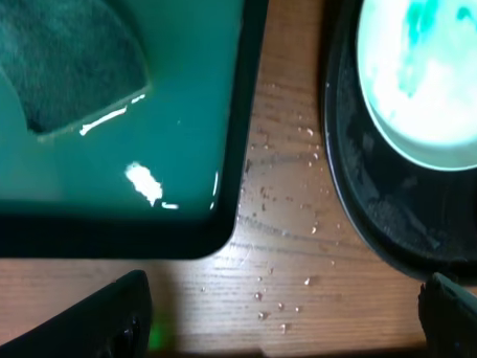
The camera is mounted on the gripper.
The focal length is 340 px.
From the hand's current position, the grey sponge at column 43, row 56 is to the left.
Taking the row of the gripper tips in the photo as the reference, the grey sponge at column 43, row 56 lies above it.
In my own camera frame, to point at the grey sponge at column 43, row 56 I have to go up.
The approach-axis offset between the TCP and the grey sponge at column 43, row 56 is 10.0 centimeters.
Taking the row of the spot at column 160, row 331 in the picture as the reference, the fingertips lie above it.
